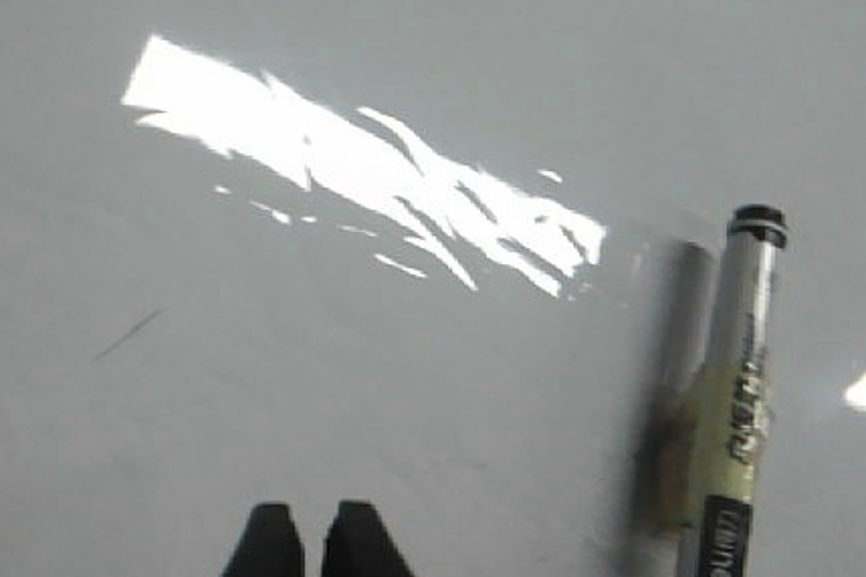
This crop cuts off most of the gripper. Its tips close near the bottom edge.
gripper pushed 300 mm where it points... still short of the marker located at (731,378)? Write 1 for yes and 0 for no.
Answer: 0
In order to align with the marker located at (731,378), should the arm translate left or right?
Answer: Right
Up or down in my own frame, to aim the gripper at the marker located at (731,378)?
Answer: Down
